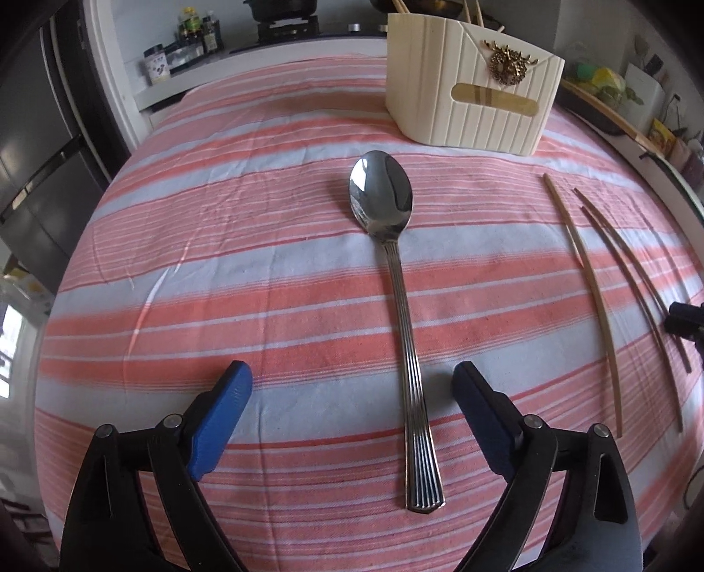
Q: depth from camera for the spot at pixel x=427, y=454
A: Close to 94 millimeters.
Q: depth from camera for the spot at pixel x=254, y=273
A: Close to 142 millimeters.
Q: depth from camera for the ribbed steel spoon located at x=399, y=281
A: Close to 138 millimeters.
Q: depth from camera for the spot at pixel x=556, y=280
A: Close to 137 millimeters.
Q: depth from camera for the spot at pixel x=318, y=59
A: Close to 445 millimeters.
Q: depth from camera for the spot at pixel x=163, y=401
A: Close to 104 millimeters.
